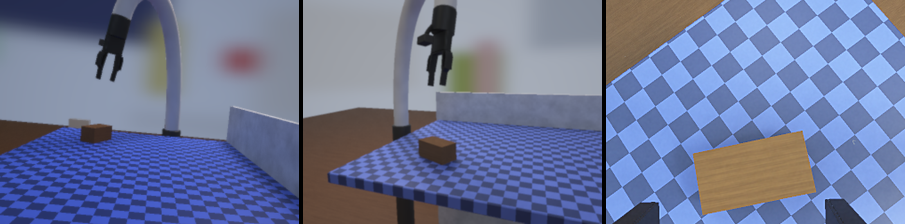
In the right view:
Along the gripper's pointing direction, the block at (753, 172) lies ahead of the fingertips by 17.1cm.
